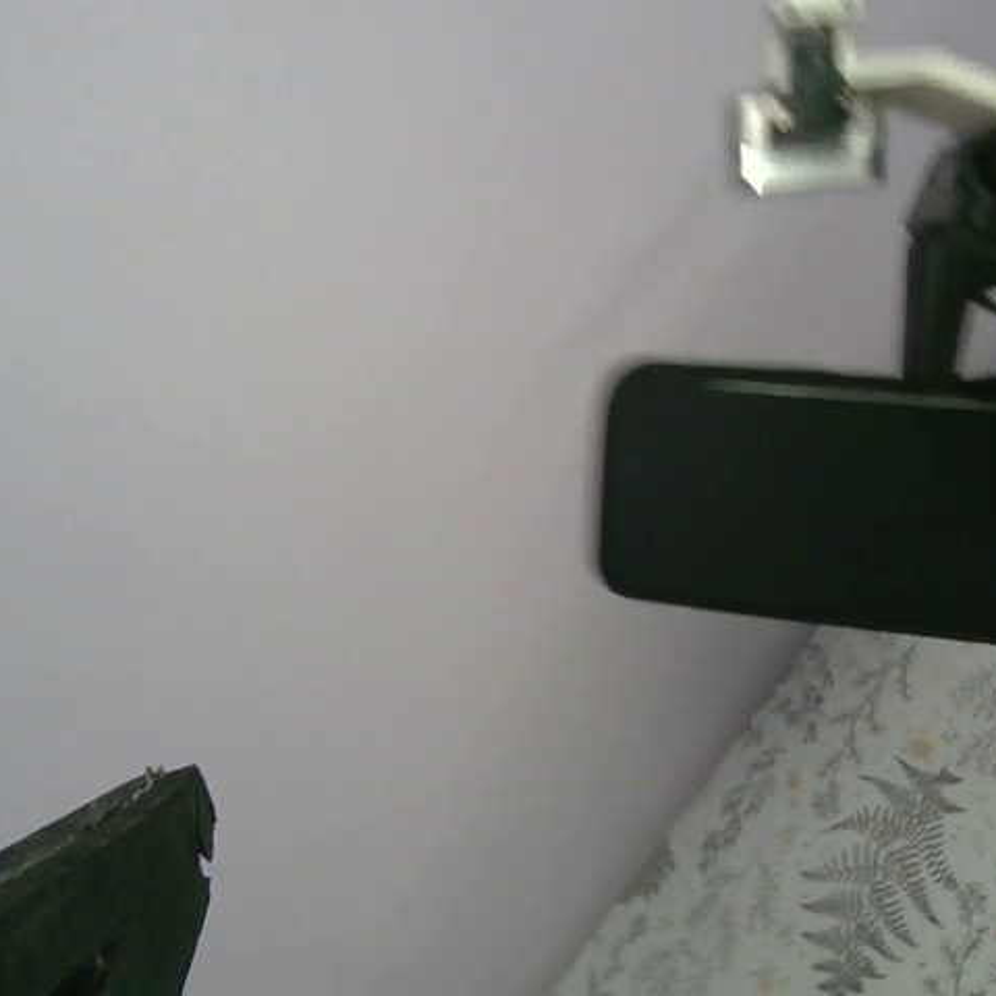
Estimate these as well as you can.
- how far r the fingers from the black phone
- About 179 millimeters
